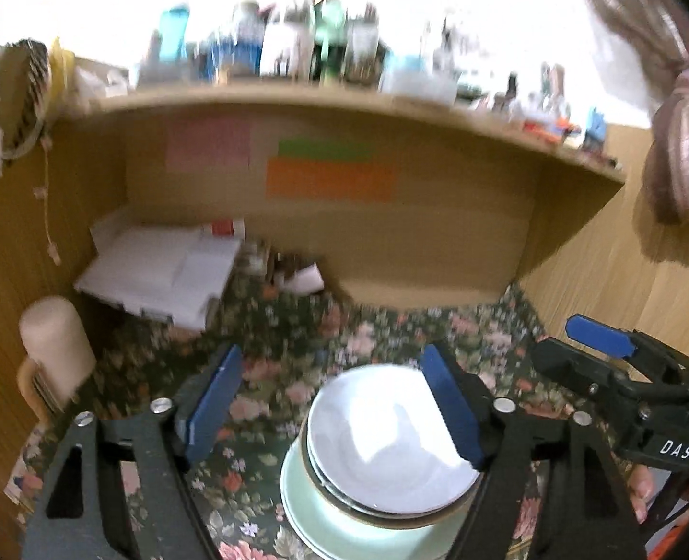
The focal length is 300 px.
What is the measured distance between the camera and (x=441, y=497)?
15.9cm

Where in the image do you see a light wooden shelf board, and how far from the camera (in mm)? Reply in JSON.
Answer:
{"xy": [333, 97], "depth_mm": 208}

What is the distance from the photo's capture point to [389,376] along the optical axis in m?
0.259

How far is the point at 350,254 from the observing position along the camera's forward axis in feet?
1.682

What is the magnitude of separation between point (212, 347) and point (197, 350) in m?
0.023

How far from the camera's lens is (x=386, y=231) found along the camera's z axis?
502mm

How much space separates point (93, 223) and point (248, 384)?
32.7cm

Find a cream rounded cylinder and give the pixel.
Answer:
(55,343)

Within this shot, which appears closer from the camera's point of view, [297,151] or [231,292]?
[231,292]

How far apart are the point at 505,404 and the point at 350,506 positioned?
0.476 ft

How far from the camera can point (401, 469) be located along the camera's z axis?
0.213 m

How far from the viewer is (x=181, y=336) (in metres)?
0.350

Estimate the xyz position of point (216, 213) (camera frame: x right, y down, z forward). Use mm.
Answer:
(-212, -110, 447)

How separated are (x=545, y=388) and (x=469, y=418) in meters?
0.437

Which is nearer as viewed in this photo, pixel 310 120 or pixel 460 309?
pixel 310 120

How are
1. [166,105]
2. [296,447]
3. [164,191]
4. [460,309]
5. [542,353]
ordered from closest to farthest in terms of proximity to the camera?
[542,353], [296,447], [166,105], [164,191], [460,309]

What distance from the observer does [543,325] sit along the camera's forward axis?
46.0cm

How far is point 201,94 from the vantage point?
7.48 inches

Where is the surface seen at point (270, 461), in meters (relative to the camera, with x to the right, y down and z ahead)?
(-0.073, 0.184, 0.249)
